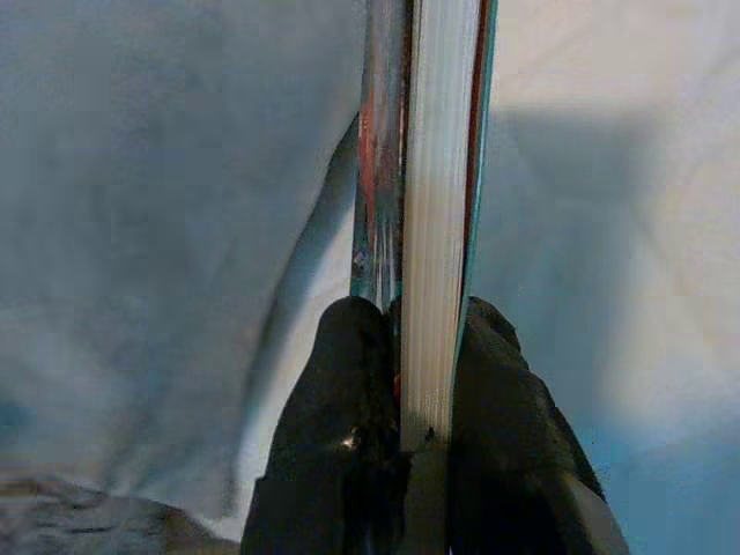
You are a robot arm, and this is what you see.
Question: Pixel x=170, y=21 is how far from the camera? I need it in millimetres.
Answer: 222 millimetres

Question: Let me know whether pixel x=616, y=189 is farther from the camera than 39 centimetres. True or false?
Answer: False

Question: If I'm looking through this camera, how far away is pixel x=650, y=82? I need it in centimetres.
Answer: 21.0 centimetres

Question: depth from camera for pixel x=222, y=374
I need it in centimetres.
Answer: 27.8 centimetres

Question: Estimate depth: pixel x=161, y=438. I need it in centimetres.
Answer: 25.2 centimetres

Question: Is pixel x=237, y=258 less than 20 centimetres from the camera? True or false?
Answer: False

